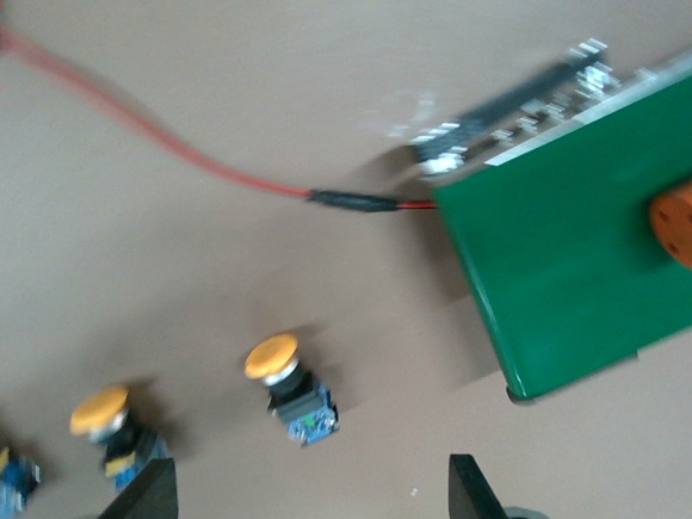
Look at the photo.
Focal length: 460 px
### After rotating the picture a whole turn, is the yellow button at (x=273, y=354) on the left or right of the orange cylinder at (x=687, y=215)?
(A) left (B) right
(A)

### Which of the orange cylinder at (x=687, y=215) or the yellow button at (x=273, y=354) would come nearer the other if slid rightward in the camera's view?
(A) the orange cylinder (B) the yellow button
(B)

